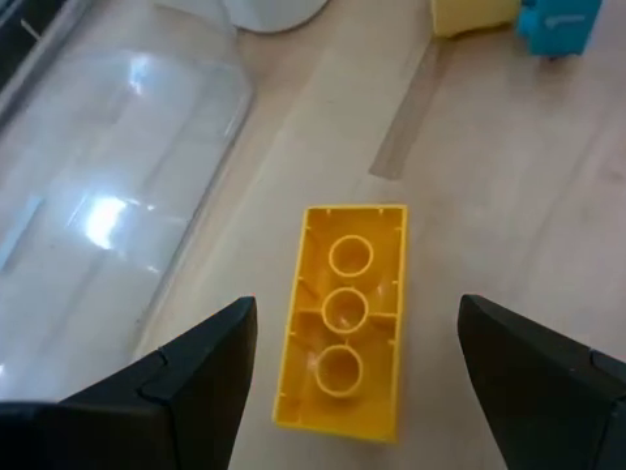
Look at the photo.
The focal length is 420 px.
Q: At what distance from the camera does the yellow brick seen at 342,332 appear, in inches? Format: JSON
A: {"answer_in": 4.4}
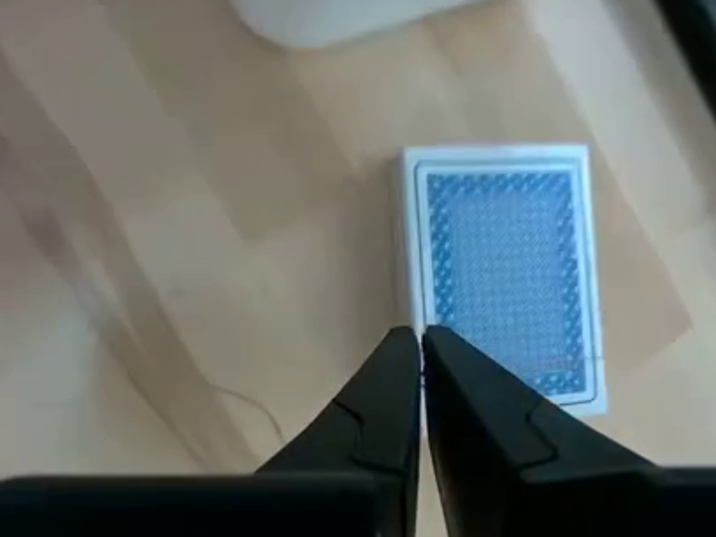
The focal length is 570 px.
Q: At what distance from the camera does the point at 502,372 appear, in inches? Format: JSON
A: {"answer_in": 3.3}
